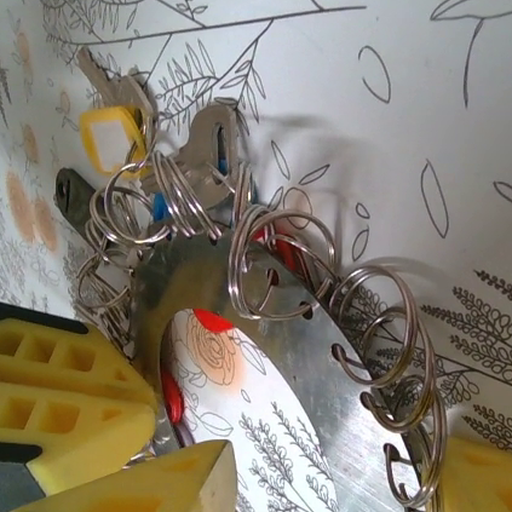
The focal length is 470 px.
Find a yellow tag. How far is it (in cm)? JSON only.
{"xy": [110, 133], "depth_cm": 15.4}
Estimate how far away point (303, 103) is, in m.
0.10
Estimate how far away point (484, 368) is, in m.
0.08
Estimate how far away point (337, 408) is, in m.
0.11
